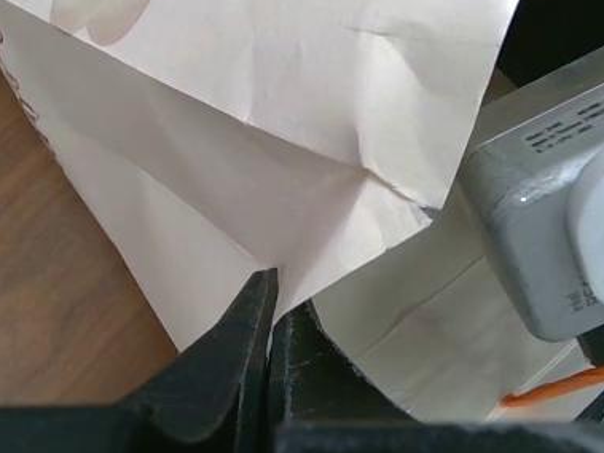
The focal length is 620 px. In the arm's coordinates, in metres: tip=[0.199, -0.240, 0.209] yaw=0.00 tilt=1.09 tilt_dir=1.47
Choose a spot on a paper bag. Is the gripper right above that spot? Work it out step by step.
Paper bag: pixel (247, 42)
Spot straight below the gripper: (278, 286)
Error right in the picture ≈ -0.013 m
Error up in the picture ≈ 0.049 m
Picture right, in the arm's axes = (cos(yaw), sin(yaw)) = (cos(0.00), sin(0.00)) = (1.000, 0.000)
Picture up, in the arm's axes = (-sin(yaw), cos(yaw)) = (0.000, 1.000)
Move = error right · picture right + error up · picture up = -0.013 · (1.000, 0.000) + 0.049 · (0.000, 1.000) = (-0.013, 0.049) m
New position = tip + move = (0.199, -0.240) + (-0.013, 0.049) = (0.186, -0.191) m
Distance to move = √((-0.013)² + 0.049²) = 0.051 m
Lined up (within 0.02 m)? 0.051 ≥ 0.02, so no
